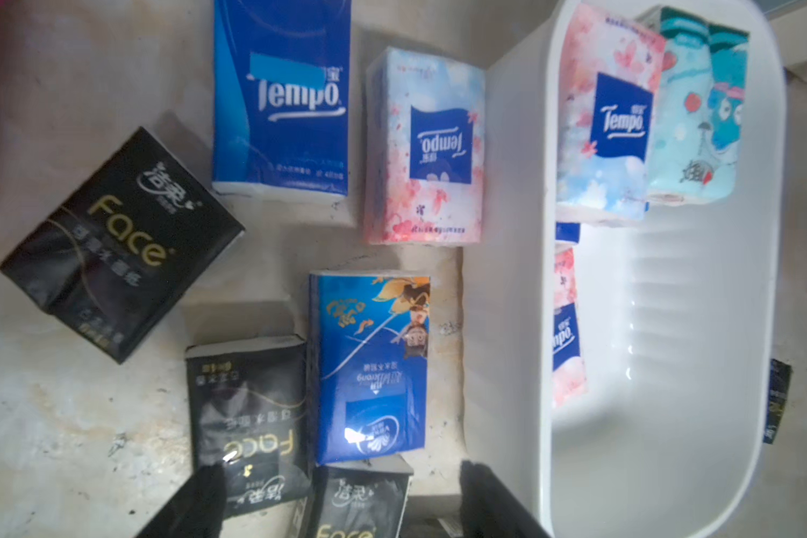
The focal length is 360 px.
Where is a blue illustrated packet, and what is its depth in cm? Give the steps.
Pixel: (371, 310)
Endpoints: (365, 458), (370, 273)
Size in the image = sqrt((370 - 365)^2 + (458 - 273)^2) = 185 px
True size ≈ 7.2 cm
Depth = focal length * true size / size in the image = 360 * 7.2 / 185 = 14.0 cm
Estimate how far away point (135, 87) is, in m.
0.140
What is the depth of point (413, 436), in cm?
15.9
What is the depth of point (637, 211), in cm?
14.8
